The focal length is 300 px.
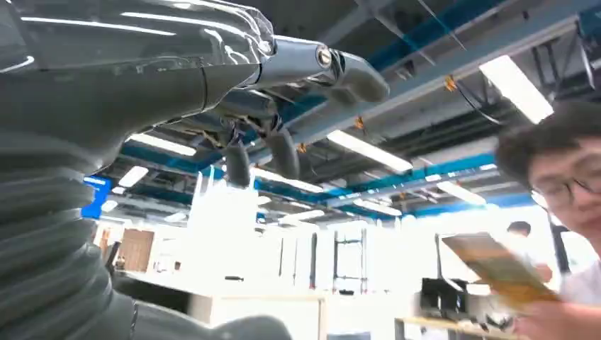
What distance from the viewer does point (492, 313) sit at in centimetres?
206.0

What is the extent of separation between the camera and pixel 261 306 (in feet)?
1.459

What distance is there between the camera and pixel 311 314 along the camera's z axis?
1.622 ft
